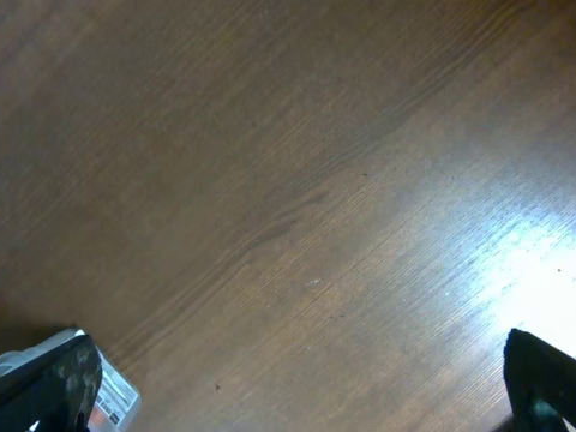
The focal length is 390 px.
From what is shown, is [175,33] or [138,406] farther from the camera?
[138,406]

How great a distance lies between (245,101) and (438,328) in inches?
12.03

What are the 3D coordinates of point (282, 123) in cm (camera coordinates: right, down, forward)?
(-0.5, -9.3, 38.9)

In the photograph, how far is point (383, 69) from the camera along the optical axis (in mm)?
385

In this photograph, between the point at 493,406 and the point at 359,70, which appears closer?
the point at 359,70

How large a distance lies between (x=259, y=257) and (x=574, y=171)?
332 millimetres

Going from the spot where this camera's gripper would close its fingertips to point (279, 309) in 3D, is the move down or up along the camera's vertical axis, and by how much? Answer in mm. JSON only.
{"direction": "down", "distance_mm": 62}

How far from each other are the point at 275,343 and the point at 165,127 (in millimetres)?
248

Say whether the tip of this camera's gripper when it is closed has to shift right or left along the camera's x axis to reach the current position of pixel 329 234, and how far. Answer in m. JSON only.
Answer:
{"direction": "right", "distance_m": 0.043}

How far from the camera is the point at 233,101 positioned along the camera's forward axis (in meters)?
0.388

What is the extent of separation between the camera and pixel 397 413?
41.1cm

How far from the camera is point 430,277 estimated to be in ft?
1.317

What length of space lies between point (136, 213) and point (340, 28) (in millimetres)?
275

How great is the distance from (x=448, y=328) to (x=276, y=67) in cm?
31.9

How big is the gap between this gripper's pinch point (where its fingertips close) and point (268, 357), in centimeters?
33.3

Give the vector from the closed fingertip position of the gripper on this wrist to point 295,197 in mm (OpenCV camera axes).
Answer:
(8, -53, 300)

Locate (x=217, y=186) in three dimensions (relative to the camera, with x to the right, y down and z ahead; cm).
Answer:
(-7.1, -3.0, 39.4)

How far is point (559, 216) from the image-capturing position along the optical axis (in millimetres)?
396

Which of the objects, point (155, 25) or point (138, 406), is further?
point (138, 406)

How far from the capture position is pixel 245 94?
38.7 cm

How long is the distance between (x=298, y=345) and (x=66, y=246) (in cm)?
26.0

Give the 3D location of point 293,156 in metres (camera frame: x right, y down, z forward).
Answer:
(0.006, -0.060, 0.392)

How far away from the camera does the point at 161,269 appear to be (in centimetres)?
40.0

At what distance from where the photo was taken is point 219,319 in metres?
0.405

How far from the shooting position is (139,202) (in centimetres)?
39.5
